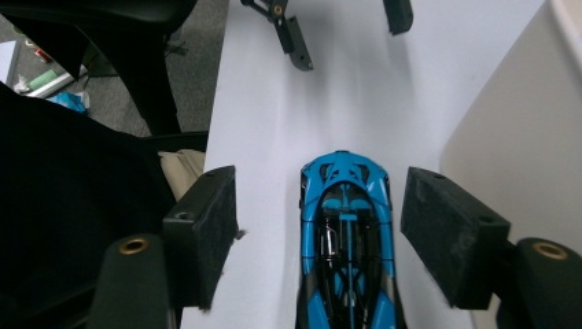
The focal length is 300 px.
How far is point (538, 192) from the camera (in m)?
0.135
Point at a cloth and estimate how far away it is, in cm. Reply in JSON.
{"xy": [183, 163], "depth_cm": 38.0}
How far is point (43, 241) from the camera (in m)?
0.241
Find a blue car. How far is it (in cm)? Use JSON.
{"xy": [347, 296], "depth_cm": 18.4}
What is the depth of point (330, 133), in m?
0.270
